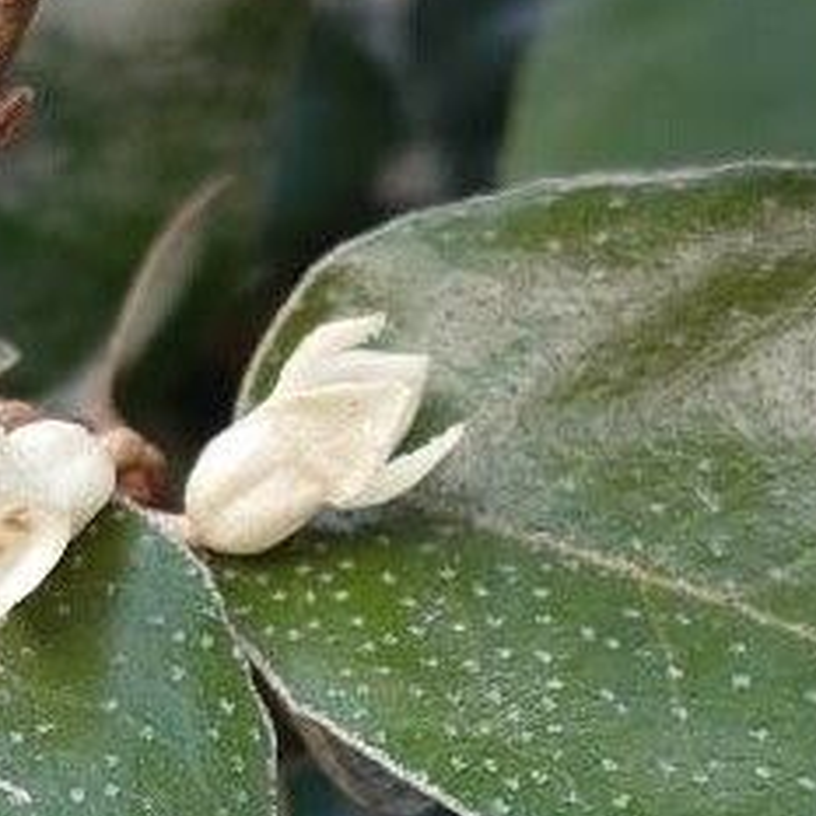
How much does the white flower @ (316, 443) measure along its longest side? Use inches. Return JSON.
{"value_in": 0.5}
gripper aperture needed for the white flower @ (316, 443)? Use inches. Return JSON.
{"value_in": 0.3}
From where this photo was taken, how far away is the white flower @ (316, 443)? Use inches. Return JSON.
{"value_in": 7.4}
